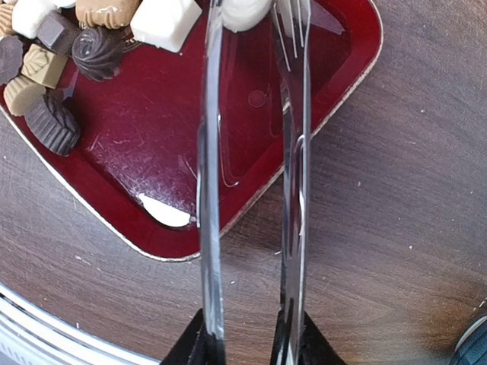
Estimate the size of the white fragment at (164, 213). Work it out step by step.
Real size ≈ 2.7 cm
Endpoints: (142, 204), (188, 224)
Size in pixels = √((188 − 142)² + (224 − 204)²) = 50 px
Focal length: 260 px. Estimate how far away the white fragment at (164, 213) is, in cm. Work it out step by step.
Depth = focal length × real size / size in pixels = 260 × 2.7 / 50 = 14.0 cm
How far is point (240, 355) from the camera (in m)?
0.155
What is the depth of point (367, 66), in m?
0.099
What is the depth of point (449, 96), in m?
0.122
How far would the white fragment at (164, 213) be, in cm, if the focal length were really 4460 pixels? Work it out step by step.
Depth = focal length × real size / size in pixels = 4460 × 2.7 / 50 = 240.8 cm
